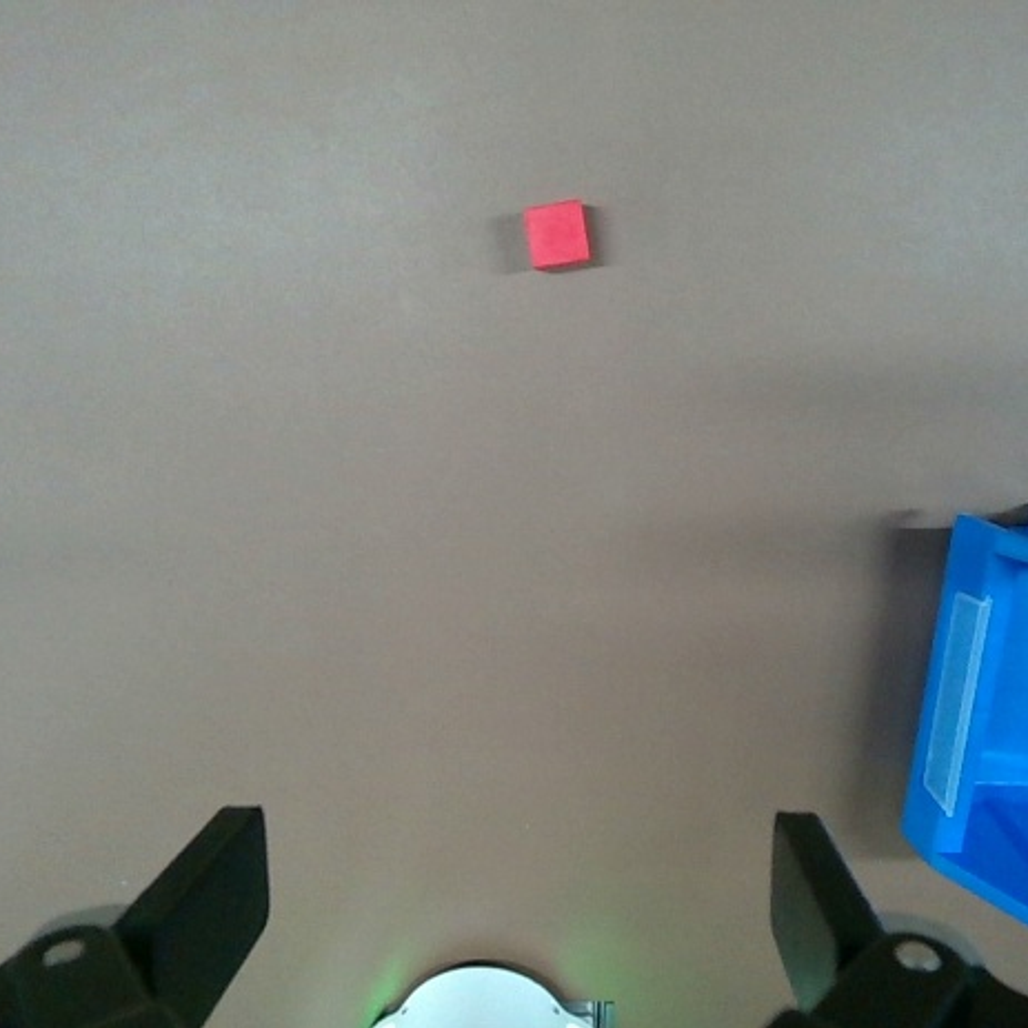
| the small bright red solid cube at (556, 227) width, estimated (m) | 0.037 |
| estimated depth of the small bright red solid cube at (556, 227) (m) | 0.510 |
